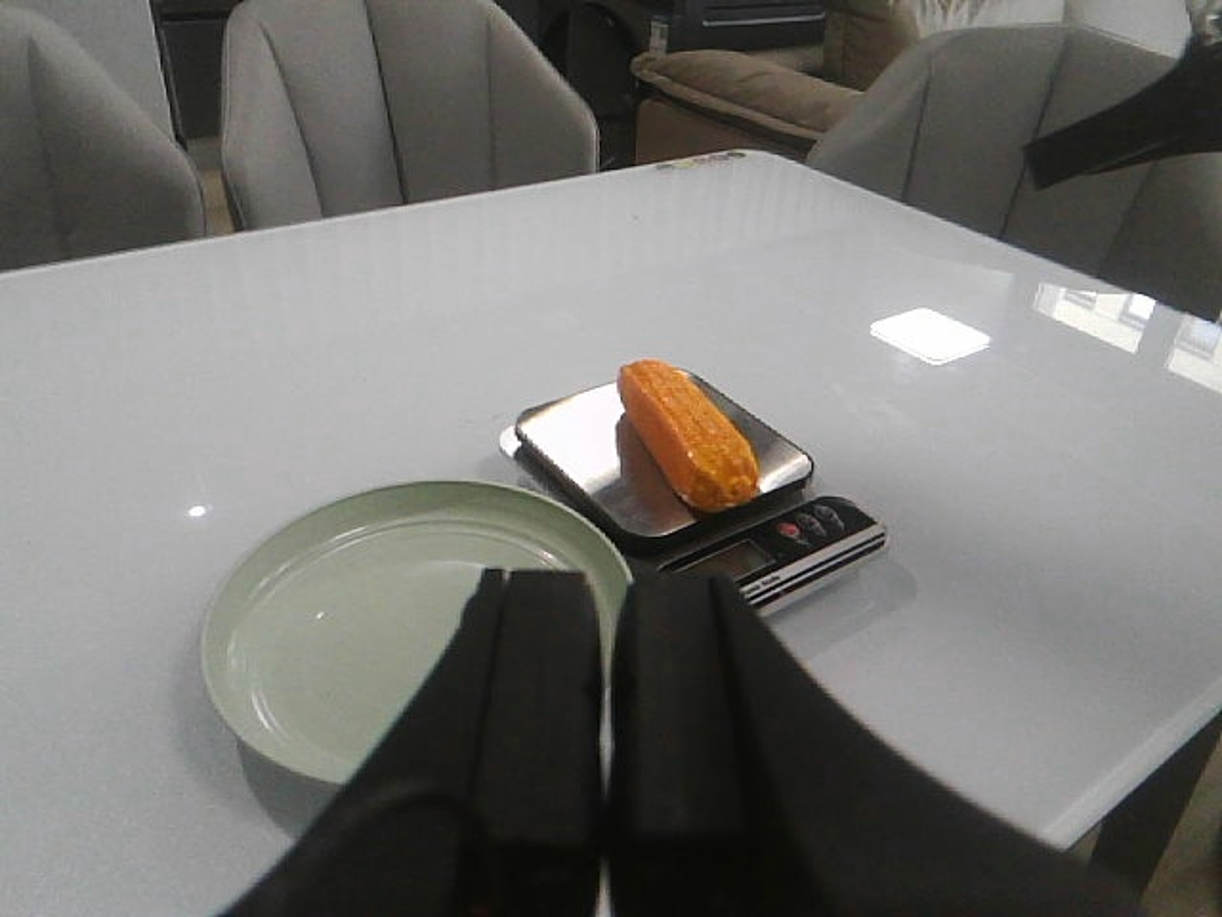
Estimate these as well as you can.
How wide must the gripper open to fit around the orange-yellow corn cob?
0.045 m
